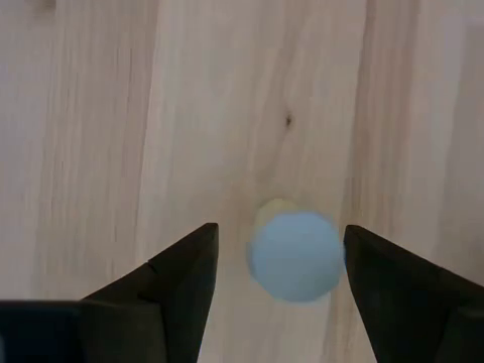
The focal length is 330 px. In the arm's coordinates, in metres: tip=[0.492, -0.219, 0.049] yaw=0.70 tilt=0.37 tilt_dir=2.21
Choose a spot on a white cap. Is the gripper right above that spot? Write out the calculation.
White cap: pixel (295, 255)
Going straight down, the gripper lands at: (283, 241)
Gap right in the image: about 0.002 m
Gap up in the image: about -0.002 m
Image right, in the arm's axes = (cos(yaw), sin(yaw)) = (cos(0.70), sin(0.70)) = (0.765, 0.644)
Image up, in the arm's axes = (-sin(yaw), cos(yaw)) = (-0.644, 0.765)
Move = gap right * image right + gap up * image up = 0.002 * (0.765, 0.644) + (-0.002) * (-0.644, 0.765) = (0.003, 0.000) m
Goal = tip + move = (0.492, -0.219) + (0.003, 0.000) = (0.495, -0.219) m
Length of the move = sqrt(0.003^2 + 0.000^2) = 0.003 m
Lined up (within 0.02 m)? 0.003 < 0.02, so yes
